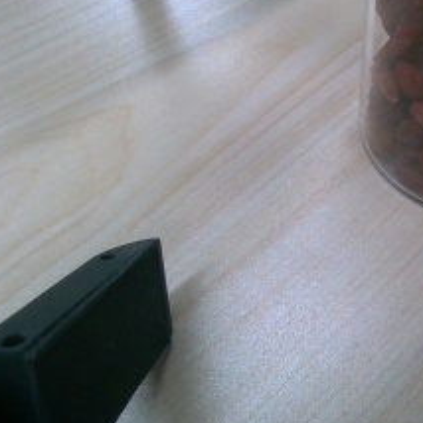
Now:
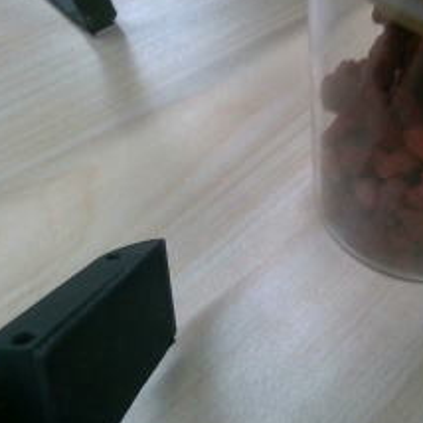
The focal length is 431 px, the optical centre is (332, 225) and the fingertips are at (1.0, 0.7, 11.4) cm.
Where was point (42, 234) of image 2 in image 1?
[80, 171]
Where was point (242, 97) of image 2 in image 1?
[281, 35]
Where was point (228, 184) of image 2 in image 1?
[269, 121]
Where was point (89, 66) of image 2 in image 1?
[121, 5]
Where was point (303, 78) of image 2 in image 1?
[346, 13]
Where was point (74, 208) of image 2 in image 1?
[111, 145]
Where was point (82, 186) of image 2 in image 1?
[119, 124]
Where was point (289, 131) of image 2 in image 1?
[332, 68]
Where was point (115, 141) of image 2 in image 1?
[151, 79]
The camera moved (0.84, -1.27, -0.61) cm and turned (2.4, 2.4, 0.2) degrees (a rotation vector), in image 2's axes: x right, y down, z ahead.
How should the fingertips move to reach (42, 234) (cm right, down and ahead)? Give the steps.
Same point in image 1: (80, 171)
Lens distortion: small
With the camera's turn undone = (80, 171) rotated by (-2.4, -2.4, -0.2) degrees = (56, 189)
Disparity in y = 189 - 234 = -45 px
Pixels from centre = 189 - 225 = -36 px
Depth = (focal length * move down - pixels from centre * move ahead) / disparity = (431 * (-1.27) - (-36) * (-0.61)) / (-45) = (-547.37 - 21.96) / (-45) = -569.33 / (-45) = 12.7 cm
Right of the camera = (x - centre x) * depth / focal length = (42 - 332) * 12.7 / 431 = -8.5 cm
Down from the camera = (y - centre y) * depth / focal length = (234 - 225) * 12.7 / 431 = 0.3 cm
Offset = (right, down, depth) - fingertips = (-8.5, 0.3, 12.7) - (1.0, 0.7, 11.4) = (-9.5, -0.4, 1.3) cm
Between the fingers? no
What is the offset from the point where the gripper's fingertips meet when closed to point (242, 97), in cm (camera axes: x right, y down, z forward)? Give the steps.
Same point in image 1: (281, 35)
Lens distortion: small
With the camera's turn undone = (281, 35) rotated by (-2.4, -2.4, -0.2) degrees = (263, 55)
Disparity in y = 55 - 97 = -42 px
Pixels from centre = 55 - 225 = -170 px
Depth = (focal length * move down - pixels from centre * move ahead) / disparity = (431 * (-1.27) - (-170) * (-0.61)) / (-42) = (-547.37 - 103.7) / (-42) = -651.07 / (-42) = 15.5 cm
Right of the camera = (x - centre x) * depth / focal length = (242 - 332) * 15.5 / 431 = -3.2 cm
Down from the camera = (y - centre y) * depth / focal length = (97 - 225) * 15.5 / 431 = -4.6 cm
Offset = (right, down, depth) - fingertips = (-3.2, -4.6, 15.5) - (1.0, 0.7, 11.4) = (-4.2, -5.3, 4.1) cm
Between the fingers? no
